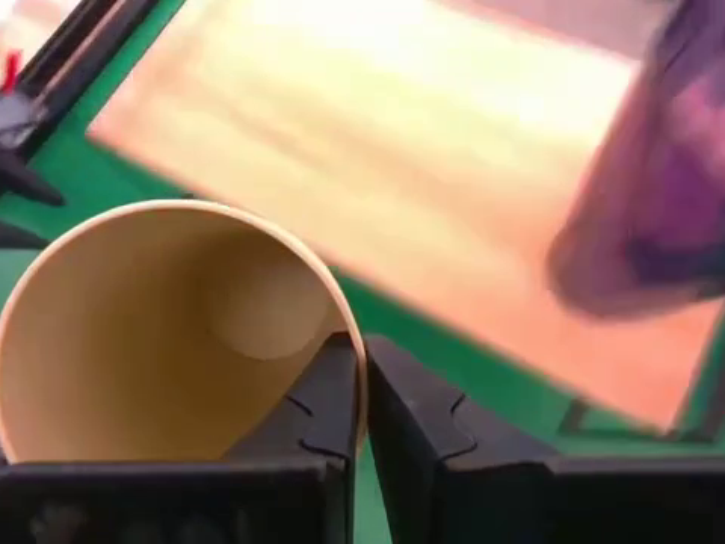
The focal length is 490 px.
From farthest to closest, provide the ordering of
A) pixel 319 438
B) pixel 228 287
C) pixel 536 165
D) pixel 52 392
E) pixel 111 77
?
1. pixel 111 77
2. pixel 536 165
3. pixel 228 287
4. pixel 52 392
5. pixel 319 438

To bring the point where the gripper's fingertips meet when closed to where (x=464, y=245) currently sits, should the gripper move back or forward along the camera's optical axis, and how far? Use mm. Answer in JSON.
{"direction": "forward", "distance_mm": 170}

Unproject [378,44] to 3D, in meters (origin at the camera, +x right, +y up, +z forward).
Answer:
(0.010, 0.151, 0.327)

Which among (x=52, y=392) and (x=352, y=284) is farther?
(x=352, y=284)

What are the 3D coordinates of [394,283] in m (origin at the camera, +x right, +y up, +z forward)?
(0.018, -0.006, 0.281)

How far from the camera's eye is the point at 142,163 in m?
0.33

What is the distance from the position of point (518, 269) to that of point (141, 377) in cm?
20.6

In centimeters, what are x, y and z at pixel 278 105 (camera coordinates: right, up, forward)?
(-5.6, 11.1, 32.2)

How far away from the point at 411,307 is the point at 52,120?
1.537ft

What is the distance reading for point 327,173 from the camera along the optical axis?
30.0 cm

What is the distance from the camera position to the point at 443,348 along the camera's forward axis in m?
0.41

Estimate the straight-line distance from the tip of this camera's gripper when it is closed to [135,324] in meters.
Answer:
0.07

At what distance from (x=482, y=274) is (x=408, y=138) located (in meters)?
0.10

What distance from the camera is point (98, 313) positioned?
11.6 centimetres

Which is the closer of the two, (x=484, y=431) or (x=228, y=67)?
(x=484, y=431)

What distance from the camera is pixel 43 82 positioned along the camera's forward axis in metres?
0.51

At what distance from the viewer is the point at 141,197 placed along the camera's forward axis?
1.571 feet

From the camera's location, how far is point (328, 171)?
300 mm

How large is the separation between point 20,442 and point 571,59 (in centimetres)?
33.7

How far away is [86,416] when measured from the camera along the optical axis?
0.357 ft

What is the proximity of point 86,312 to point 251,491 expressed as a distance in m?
0.10

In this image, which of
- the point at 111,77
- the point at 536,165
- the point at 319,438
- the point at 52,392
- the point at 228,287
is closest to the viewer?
the point at 319,438

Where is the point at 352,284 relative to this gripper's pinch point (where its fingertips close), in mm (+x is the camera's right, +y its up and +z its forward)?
(-12, 8, 323)

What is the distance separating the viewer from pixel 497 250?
27.7 centimetres

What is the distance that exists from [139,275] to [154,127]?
9.84 inches

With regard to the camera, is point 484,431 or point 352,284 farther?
point 352,284

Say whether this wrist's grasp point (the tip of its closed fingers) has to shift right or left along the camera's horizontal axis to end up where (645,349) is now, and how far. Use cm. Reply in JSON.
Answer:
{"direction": "right", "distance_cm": 13.5}
